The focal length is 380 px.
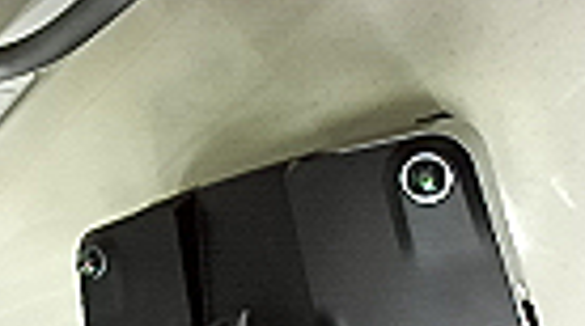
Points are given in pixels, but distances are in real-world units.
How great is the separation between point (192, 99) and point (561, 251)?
30.90 inches

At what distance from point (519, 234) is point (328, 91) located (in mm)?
433

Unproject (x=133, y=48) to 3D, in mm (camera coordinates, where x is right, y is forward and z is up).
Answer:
(-385, 951, 278)

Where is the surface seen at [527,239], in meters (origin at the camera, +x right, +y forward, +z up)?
(0.402, 0.635, -0.131)

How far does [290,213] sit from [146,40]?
2.101ft

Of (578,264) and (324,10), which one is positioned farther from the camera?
(324,10)

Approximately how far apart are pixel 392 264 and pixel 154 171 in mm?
683

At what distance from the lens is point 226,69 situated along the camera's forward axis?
33.55 inches

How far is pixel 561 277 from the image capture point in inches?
24.30

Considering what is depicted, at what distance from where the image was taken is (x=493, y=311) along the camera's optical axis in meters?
0.391

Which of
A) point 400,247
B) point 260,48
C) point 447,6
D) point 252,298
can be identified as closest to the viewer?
point 400,247

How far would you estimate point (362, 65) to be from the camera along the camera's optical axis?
737 millimetres

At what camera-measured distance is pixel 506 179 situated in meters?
0.643

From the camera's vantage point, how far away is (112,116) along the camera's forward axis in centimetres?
99.3

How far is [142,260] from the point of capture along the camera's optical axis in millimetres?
601

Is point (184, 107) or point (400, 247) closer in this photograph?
point (400, 247)

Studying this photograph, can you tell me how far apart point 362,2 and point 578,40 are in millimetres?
369

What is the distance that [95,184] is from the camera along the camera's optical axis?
1029 mm

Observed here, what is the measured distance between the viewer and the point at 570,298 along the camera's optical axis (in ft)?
2.013

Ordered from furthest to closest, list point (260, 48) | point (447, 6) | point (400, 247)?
point (260, 48), point (447, 6), point (400, 247)

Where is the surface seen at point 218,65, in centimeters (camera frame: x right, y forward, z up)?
(-16.3, 85.9, 21.6)

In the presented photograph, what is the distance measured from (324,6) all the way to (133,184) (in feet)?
2.044

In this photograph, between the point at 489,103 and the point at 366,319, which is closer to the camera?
the point at 366,319
